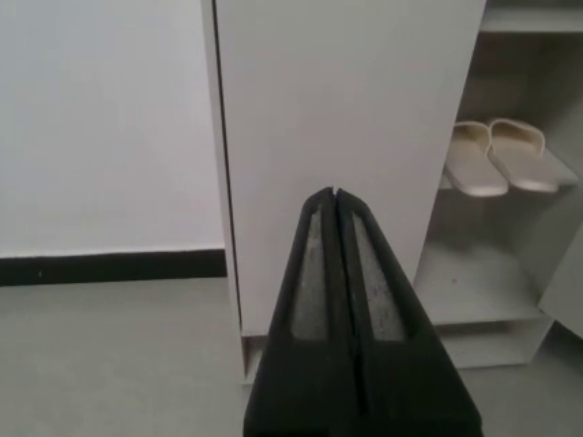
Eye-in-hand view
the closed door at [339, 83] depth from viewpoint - 14.9 inches
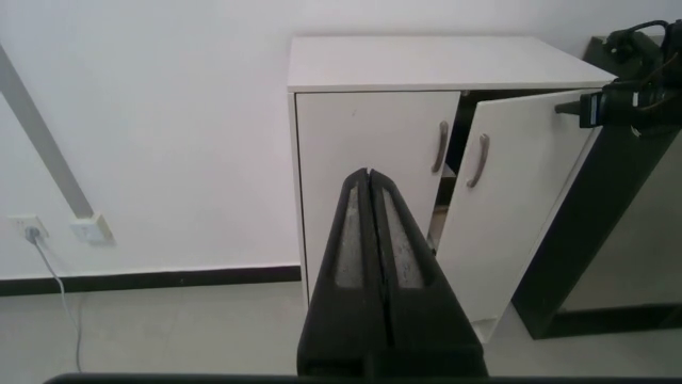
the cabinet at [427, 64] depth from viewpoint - 19.6 inches
